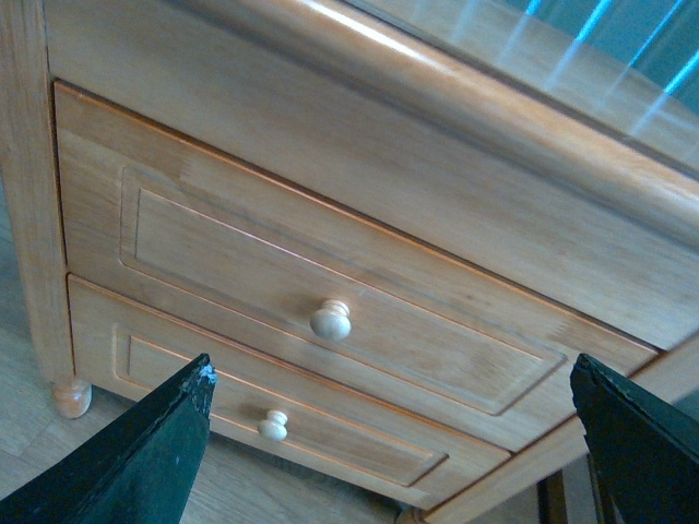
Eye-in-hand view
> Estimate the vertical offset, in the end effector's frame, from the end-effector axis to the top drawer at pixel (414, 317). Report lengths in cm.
down: 9.4 cm
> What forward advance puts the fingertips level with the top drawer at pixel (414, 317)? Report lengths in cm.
14.5 cm
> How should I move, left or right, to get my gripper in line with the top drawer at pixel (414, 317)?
right
